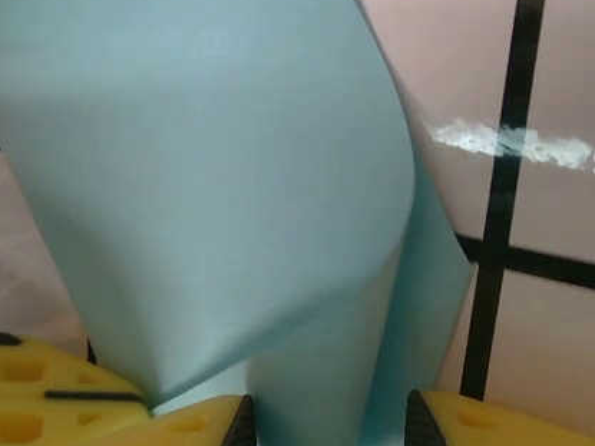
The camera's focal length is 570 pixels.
In the end effector's own frame, reaching the curled sheet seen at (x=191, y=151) takes a move of 0.029 metres to the left, 0.031 metres up and 0.043 metres forward.
